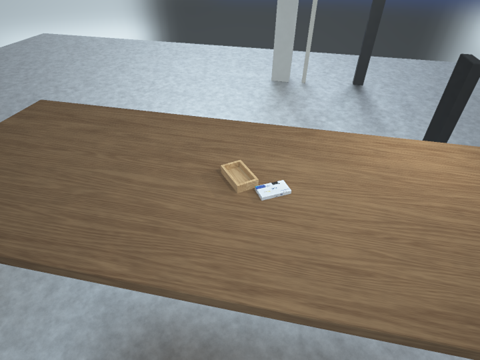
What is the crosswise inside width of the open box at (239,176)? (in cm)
4.7
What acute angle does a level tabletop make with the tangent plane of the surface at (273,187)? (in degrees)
0
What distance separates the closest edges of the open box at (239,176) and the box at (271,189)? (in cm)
0.6
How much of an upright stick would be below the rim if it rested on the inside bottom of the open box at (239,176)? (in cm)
1.7
